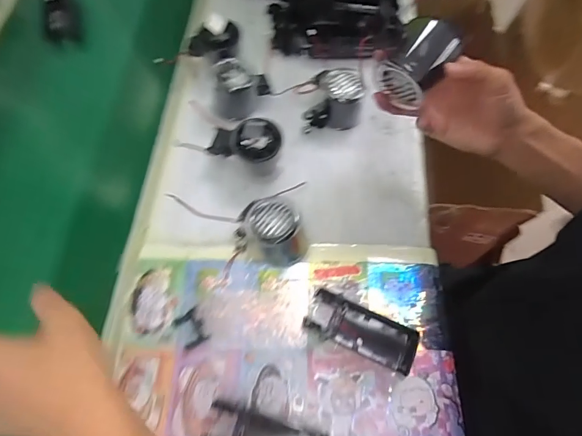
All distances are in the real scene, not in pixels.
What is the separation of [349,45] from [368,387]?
1.406 ft

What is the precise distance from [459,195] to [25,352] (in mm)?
634

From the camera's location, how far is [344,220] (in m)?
0.429

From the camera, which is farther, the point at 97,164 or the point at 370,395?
the point at 97,164

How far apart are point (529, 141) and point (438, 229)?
1.129 feet

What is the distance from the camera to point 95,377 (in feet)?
0.743

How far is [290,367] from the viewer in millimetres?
365

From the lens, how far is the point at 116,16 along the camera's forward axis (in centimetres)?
118.5

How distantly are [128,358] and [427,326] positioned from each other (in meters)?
0.305

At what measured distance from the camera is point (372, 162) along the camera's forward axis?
17.95 inches

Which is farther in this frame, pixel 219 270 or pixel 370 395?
pixel 219 270

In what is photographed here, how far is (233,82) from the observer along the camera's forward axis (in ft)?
1.443

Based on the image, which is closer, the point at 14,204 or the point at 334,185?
the point at 334,185

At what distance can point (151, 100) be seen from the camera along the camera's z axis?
1.510 m

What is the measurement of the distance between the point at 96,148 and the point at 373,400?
144.2 cm

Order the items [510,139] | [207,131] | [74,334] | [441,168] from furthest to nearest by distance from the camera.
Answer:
[441,168] > [207,131] > [510,139] > [74,334]

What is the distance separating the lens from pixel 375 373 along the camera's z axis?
1.183 feet

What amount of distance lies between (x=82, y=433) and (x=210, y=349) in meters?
0.164

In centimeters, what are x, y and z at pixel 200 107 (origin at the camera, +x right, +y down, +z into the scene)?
(-11.1, -13.5, 44.7)

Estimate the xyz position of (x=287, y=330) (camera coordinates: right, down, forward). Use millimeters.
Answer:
(-4, 115, 378)

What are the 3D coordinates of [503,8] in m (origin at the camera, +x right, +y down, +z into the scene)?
(0.822, -0.810, 1.388)

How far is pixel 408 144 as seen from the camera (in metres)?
0.464

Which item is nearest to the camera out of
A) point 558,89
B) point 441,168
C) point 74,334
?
point 74,334
